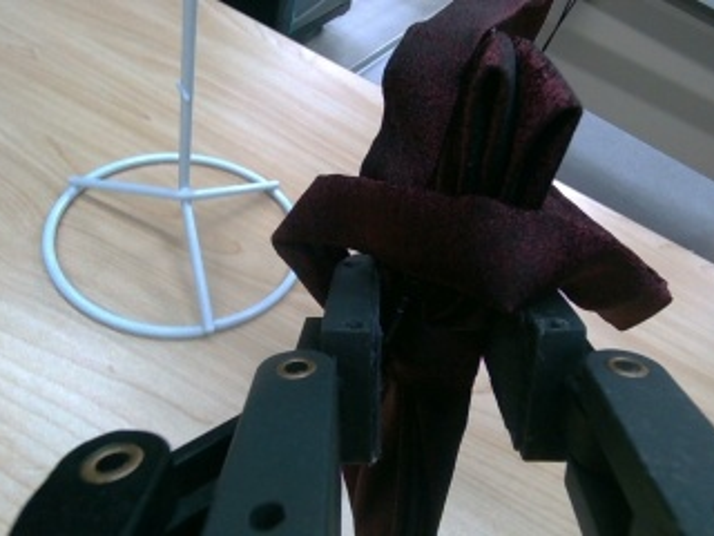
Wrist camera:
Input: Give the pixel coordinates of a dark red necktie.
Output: (x=467, y=211)
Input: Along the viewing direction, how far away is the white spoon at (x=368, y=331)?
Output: White spoon not visible
